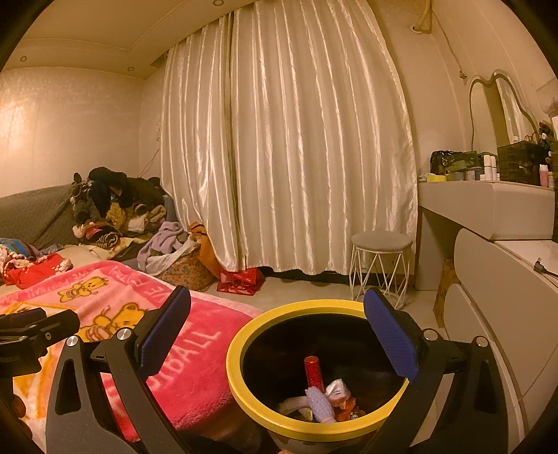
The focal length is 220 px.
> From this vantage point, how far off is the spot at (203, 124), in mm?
1538 mm
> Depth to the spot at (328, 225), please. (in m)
1.388 m
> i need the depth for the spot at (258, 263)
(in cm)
165.0 cm
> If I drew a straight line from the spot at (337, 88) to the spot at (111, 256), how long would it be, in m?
2.081 m
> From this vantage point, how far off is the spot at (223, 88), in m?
1.418 m
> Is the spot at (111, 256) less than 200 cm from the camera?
yes
